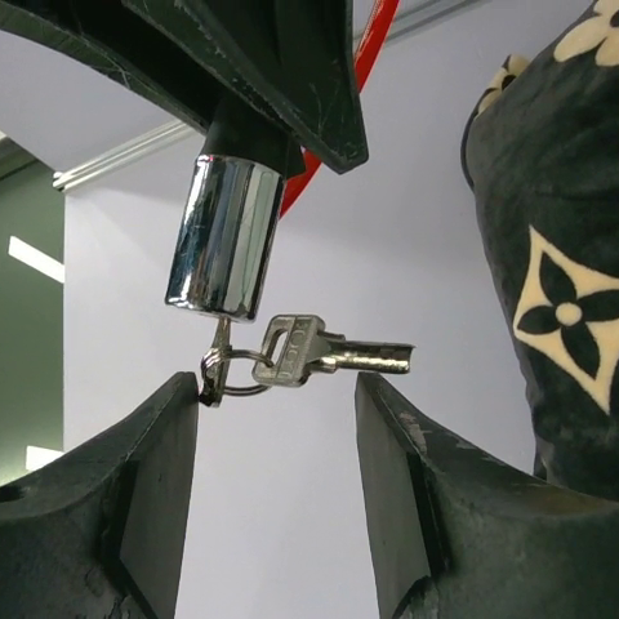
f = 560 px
How far in front of the tool tip does the chrome cylinder seen at (237, 190) sit along the approach axis, ignoring sideways offset?
(1) 3.1 cm (2) 1.7 cm
1

Sideways, where's the silver key seen at (316, 351) compared to the fingertips?
0.9 cm to the right

What's the left-right separation from the fingertips to the chrome cylinder seen at (237, 190)?
1.0 cm to the left

